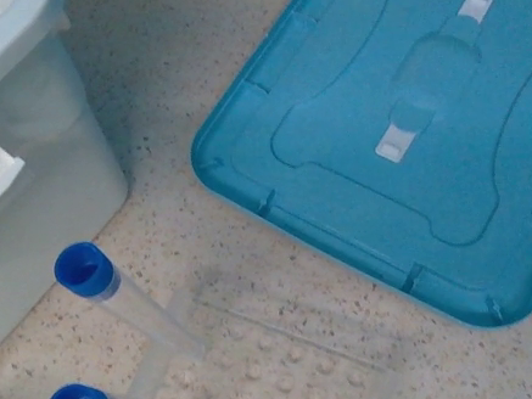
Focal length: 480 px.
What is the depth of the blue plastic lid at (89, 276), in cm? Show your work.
Actual size ~ 1.9 cm
Opposite edges: (63, 250), (108, 295)
Size in the image = sqrt((108 - 63)**2 + (295 - 250)**2) = 64 px
Distance from the camera = focal length * actual size / size in the image = 480 * 1.9 / 64 = 14.2 cm
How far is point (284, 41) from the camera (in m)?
0.366
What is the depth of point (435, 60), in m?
0.350
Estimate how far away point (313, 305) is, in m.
0.302
